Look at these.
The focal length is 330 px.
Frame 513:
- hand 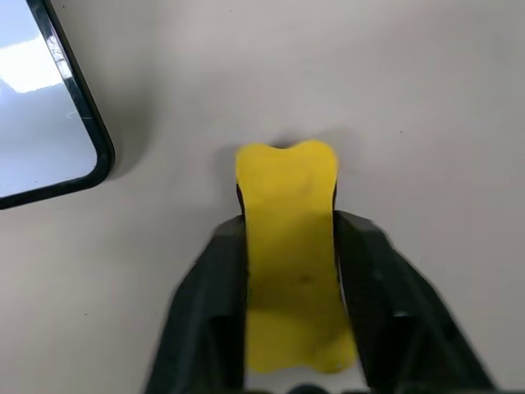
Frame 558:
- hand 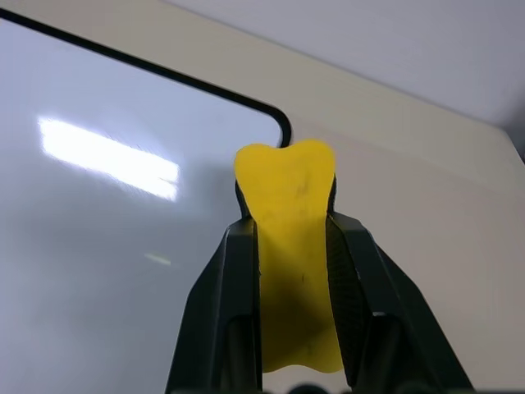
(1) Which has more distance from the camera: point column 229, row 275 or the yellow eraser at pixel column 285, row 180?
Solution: yellow eraser at pixel column 285, row 180
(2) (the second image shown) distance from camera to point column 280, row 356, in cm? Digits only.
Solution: 9.0
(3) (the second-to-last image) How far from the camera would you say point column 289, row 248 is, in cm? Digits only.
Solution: 9.1
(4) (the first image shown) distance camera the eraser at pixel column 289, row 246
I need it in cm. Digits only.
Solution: 9.1
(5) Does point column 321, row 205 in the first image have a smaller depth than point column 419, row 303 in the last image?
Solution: No.
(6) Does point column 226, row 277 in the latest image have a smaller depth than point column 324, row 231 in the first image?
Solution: Yes.
